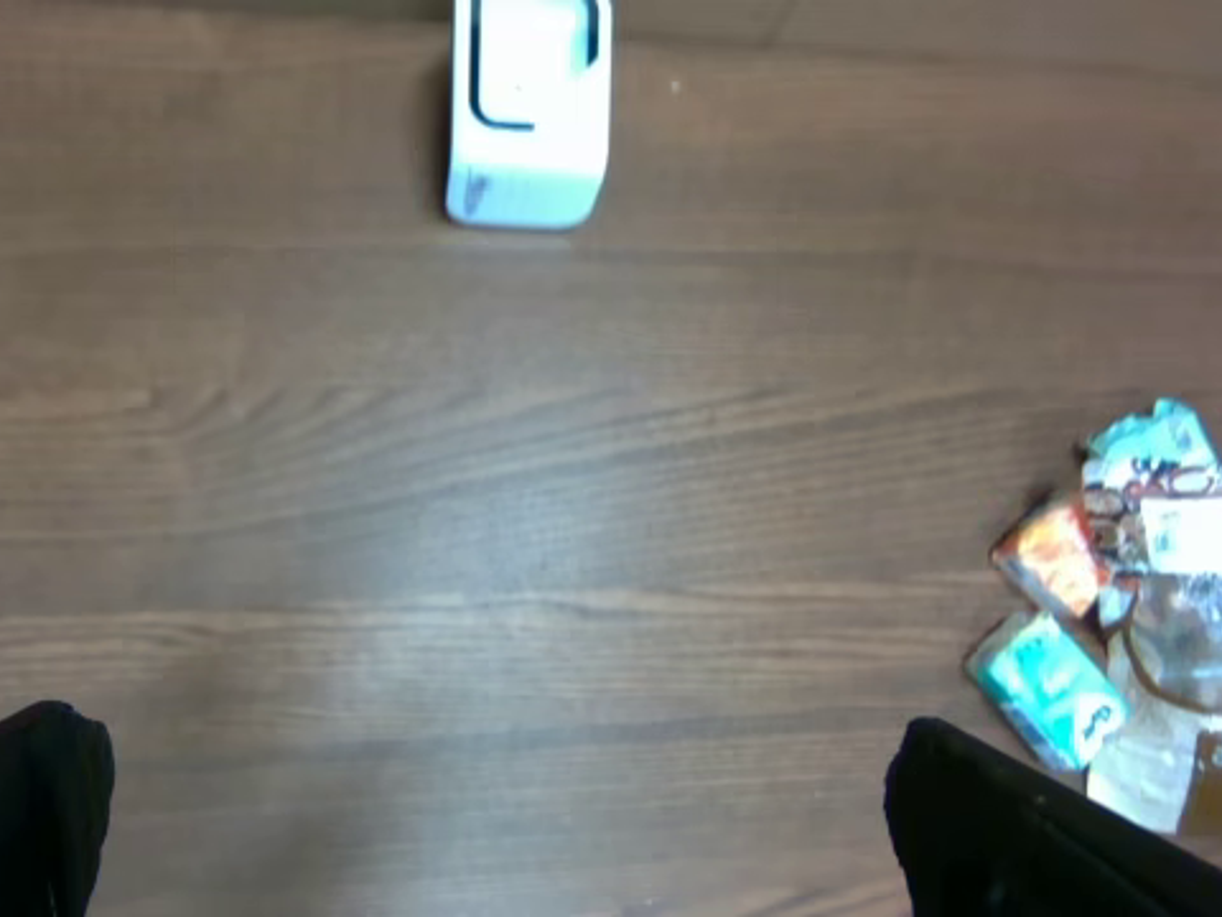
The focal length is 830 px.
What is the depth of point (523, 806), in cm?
42.9
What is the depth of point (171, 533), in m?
0.434
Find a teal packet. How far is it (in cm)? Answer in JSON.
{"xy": [1057, 699], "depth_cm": 46.2}
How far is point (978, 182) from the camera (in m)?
0.578
